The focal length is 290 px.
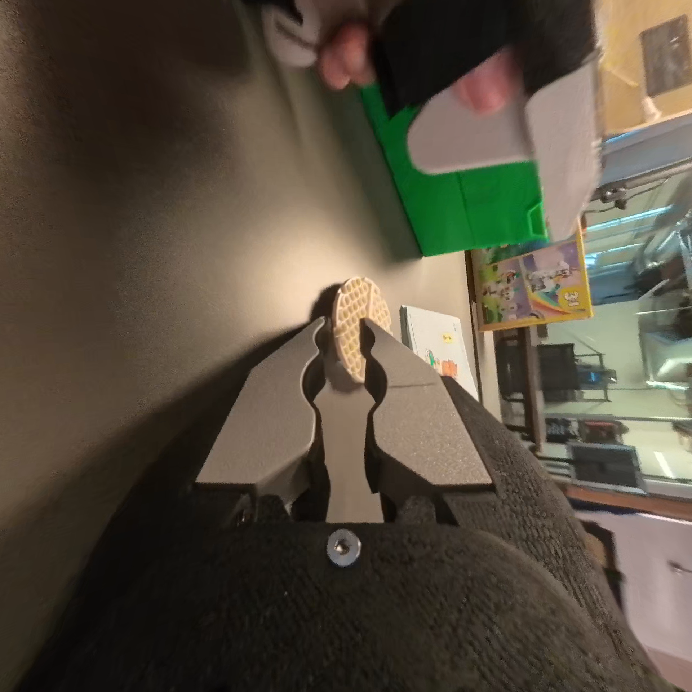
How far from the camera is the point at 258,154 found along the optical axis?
13.2 centimetres

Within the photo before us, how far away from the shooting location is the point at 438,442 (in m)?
0.073

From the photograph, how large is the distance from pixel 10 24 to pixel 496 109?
0.135 m

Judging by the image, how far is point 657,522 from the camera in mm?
4773

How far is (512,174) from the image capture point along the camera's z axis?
20.9 cm

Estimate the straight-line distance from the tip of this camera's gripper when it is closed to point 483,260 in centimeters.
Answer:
40.4

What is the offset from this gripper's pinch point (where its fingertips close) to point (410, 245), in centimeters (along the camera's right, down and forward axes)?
(6.1, -8.1, 11.8)

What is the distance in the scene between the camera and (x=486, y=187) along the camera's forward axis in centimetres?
22.2

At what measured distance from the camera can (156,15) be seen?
101 mm

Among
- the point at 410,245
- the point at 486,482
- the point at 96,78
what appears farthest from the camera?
the point at 410,245

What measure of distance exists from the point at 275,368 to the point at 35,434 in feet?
0.194

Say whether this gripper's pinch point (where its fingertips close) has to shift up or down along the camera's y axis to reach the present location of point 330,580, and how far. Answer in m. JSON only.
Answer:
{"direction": "down", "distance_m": 0.051}

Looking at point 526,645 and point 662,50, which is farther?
point 662,50

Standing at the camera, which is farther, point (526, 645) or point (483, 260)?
point (483, 260)

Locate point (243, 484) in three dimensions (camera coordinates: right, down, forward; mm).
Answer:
(-23, 31, 64)

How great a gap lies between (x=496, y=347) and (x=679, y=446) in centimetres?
431.6

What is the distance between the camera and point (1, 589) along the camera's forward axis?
0.061 metres

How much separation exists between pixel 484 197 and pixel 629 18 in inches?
12.52

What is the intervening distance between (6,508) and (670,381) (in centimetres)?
685.9

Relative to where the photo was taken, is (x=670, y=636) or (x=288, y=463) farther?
(x=670, y=636)

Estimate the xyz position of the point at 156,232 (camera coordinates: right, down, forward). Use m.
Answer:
(-0.061, -0.037, 0.094)

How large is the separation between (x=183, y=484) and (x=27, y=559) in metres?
0.039

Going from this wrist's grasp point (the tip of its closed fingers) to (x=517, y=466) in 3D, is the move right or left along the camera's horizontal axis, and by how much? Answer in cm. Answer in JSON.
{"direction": "right", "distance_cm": 4.0}

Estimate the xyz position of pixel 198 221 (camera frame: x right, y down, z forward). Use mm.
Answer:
(-54, -45, 105)

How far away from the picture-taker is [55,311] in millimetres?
72

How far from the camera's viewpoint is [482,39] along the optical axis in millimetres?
81

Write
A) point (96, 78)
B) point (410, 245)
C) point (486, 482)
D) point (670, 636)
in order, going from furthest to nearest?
point (670, 636)
point (410, 245)
point (96, 78)
point (486, 482)
